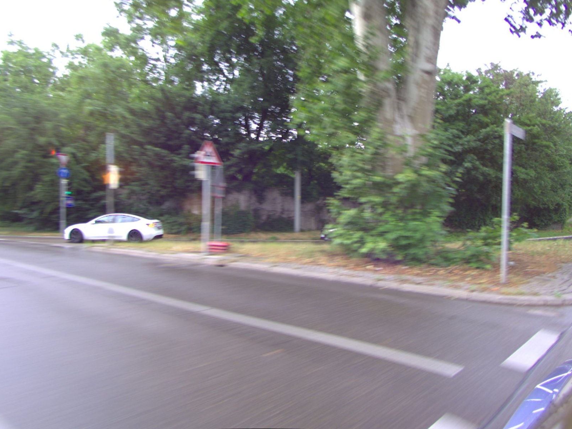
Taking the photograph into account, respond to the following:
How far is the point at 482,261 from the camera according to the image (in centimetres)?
844

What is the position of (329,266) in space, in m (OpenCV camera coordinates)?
(1.04, 1.22, 8.75)

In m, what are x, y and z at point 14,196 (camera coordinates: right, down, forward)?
(-18.53, -1.21, 23.05)

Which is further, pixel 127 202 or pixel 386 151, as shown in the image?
pixel 127 202

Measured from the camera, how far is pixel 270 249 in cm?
1124

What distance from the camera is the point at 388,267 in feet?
28.4

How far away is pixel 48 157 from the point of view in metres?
20.8

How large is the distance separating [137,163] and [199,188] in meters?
4.89

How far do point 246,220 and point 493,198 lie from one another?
16032mm

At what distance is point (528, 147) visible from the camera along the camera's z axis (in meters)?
24.6

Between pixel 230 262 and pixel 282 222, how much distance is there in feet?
45.0

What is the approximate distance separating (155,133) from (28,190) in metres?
10.0

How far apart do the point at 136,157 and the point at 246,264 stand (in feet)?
39.3

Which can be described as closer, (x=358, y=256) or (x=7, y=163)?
(x=358, y=256)

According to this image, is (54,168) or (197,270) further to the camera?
(54,168)

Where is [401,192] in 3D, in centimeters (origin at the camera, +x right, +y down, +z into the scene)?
(287, -52, 906)

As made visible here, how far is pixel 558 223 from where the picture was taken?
102 ft

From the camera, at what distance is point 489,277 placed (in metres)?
7.38

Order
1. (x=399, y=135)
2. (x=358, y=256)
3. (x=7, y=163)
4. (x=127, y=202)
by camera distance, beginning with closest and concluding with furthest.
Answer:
(x=399, y=135) < (x=358, y=256) < (x=7, y=163) < (x=127, y=202)

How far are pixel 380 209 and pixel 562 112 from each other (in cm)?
2880

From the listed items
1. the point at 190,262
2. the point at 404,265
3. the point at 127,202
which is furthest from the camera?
the point at 127,202

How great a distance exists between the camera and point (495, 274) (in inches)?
310

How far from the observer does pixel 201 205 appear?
20634 mm
